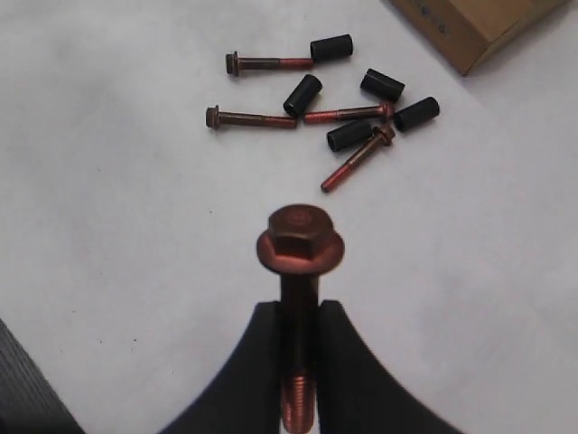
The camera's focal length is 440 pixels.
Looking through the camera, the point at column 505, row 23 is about 35 cm away.
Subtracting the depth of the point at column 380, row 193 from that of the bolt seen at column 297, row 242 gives -27 cm.
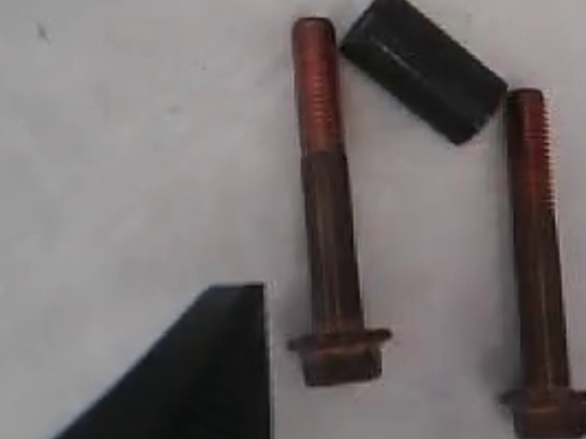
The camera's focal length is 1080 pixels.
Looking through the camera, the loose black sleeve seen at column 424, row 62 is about 22 cm away.
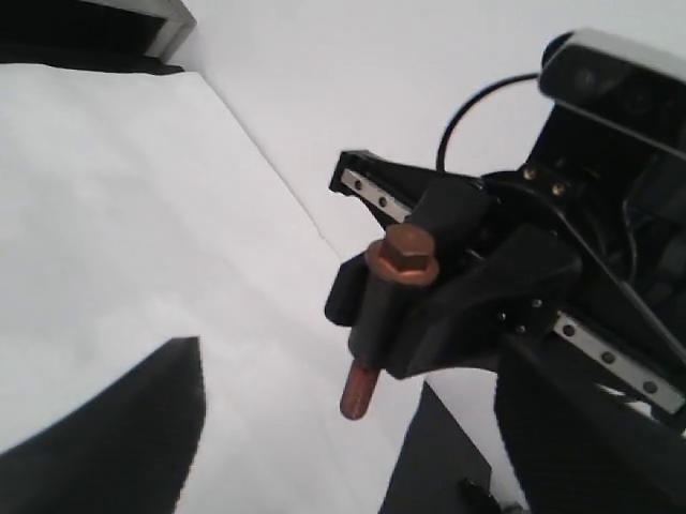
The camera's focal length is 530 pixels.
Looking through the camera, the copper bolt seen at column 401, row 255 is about 15 cm away.
